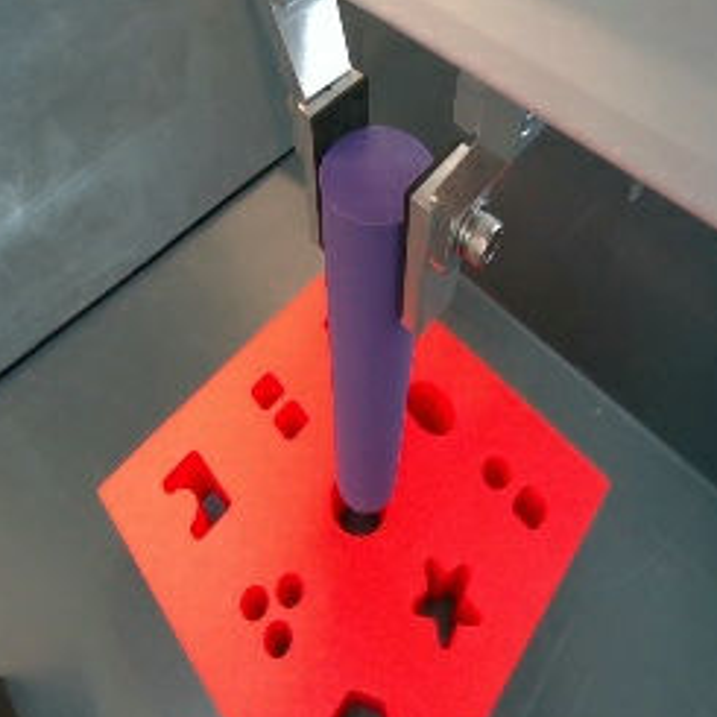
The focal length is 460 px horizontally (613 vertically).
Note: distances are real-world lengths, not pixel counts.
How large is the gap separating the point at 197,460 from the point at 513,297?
27.4cm

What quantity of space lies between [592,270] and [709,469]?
13.8cm

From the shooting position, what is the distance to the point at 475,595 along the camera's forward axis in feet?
0.832

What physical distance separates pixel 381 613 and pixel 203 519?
0.118 metres

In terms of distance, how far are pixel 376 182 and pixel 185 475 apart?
0.746 ft

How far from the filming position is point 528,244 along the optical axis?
1.204ft

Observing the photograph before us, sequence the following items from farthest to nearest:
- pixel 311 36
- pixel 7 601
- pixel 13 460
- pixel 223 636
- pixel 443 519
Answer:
pixel 13 460 > pixel 7 601 > pixel 443 519 > pixel 223 636 > pixel 311 36

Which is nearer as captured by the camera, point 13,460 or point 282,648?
point 282,648

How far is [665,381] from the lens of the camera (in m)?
0.331

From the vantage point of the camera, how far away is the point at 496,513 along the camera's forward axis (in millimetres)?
275

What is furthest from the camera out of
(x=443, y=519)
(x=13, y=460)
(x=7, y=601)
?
(x=13, y=460)

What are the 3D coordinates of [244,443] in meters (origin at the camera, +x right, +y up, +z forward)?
(-0.074, -0.041, 0.294)

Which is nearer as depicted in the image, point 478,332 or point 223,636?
point 223,636

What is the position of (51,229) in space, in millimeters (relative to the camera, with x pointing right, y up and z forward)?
(-261, 82, 382)

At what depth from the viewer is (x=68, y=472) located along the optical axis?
332mm

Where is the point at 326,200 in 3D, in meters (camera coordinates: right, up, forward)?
(-0.009, 0.032, 0.124)

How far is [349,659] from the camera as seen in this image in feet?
0.784

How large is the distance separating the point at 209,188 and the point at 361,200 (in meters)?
0.365

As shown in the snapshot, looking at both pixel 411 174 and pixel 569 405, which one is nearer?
pixel 411 174

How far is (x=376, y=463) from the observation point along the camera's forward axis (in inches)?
7.73

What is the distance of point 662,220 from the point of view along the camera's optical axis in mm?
292

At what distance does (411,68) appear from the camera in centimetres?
39.1

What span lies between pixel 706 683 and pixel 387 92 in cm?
40.6
